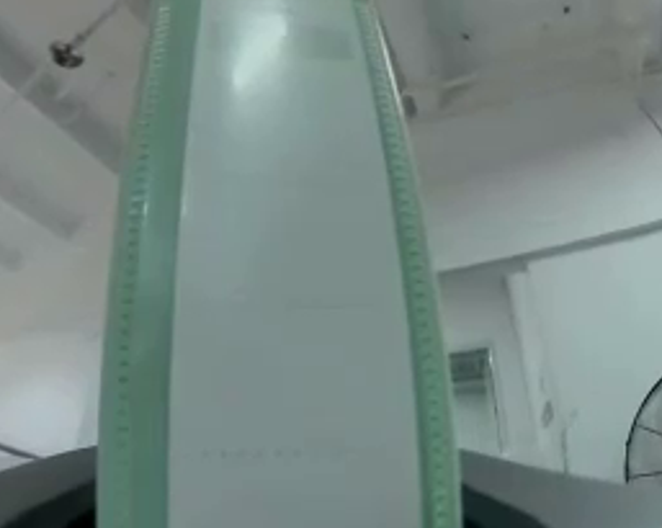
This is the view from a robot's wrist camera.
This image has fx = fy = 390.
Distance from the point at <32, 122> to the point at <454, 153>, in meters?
3.48
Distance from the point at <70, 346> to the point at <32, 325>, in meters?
1.00
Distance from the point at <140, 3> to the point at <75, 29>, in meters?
0.67
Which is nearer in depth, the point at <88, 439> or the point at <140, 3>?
point at <140, 3>
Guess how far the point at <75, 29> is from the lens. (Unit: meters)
2.12
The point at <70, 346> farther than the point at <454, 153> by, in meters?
0.75
